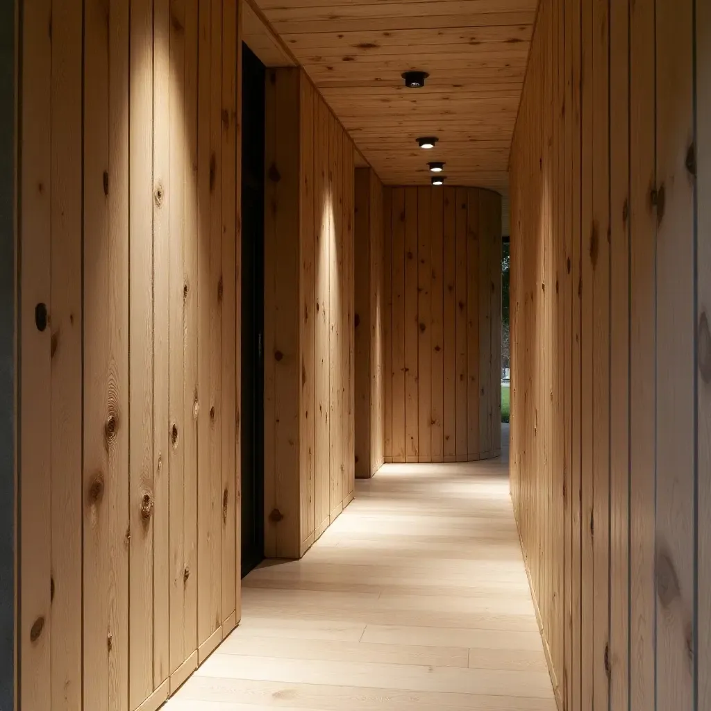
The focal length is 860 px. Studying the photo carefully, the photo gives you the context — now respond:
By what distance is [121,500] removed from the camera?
7.47 ft

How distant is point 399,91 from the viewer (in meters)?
4.89

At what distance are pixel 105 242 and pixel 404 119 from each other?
3.67 meters

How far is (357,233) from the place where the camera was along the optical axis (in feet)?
23.0

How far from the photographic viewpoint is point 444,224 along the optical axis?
8.00 metres

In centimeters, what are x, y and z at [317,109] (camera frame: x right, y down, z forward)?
(-22, -142, 498)

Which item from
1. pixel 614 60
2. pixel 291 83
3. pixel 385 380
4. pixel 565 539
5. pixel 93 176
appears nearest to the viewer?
pixel 614 60

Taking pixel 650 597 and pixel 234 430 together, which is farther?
pixel 234 430

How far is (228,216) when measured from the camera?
10.7ft

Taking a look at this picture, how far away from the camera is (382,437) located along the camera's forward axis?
7.94 metres

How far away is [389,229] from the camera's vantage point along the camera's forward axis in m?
7.98

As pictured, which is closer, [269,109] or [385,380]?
[269,109]

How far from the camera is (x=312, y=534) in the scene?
4816 mm

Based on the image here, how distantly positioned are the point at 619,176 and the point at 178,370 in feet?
5.25

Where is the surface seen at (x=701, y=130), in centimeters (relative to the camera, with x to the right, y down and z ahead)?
(40, -26, 100)

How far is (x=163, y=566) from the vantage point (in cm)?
260

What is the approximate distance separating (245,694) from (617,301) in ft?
5.91

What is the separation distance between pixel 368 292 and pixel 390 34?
3230 millimetres

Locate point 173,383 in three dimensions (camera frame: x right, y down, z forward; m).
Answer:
(-0.57, 0.09, 2.69)

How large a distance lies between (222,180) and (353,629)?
5.86ft

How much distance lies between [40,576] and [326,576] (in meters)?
2.44

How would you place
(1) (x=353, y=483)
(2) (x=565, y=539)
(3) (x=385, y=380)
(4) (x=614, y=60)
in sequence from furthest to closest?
(3) (x=385, y=380) > (1) (x=353, y=483) > (2) (x=565, y=539) > (4) (x=614, y=60)

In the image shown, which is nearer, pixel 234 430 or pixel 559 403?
pixel 559 403
